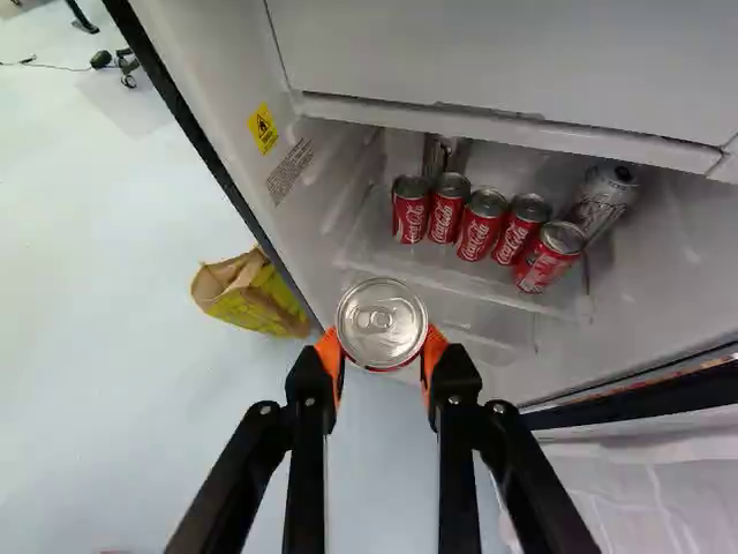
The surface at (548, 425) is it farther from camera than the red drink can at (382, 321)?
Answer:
yes
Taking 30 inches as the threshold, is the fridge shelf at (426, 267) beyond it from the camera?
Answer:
no
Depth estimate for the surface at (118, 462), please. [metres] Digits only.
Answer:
0.664
